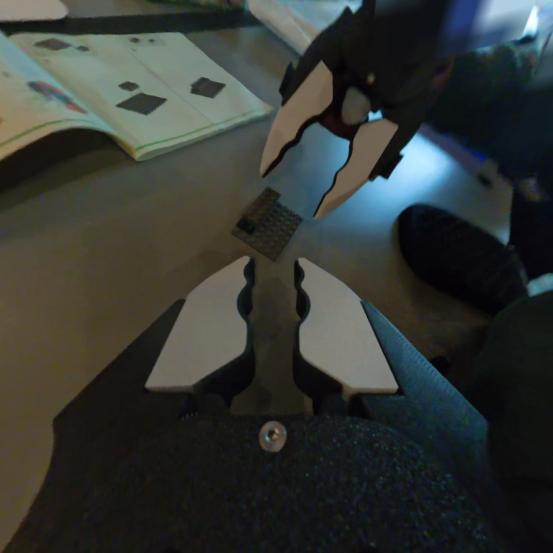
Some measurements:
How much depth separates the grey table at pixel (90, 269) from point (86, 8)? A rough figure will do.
5in

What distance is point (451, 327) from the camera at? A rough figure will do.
10in

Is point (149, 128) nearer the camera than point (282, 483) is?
no

